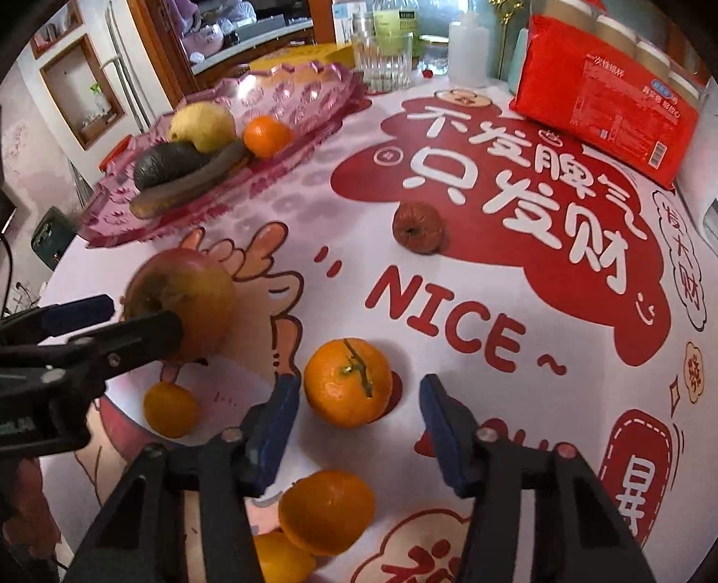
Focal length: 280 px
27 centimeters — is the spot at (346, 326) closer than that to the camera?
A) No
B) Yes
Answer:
B
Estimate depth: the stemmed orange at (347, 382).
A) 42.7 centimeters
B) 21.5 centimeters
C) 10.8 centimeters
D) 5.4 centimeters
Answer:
C
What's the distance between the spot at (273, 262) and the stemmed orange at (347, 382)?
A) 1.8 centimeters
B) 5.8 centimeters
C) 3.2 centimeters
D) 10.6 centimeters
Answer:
D
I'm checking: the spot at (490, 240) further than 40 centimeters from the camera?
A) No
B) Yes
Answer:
A
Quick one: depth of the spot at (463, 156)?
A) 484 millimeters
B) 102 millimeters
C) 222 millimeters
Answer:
C
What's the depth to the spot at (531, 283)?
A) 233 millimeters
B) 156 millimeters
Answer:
B
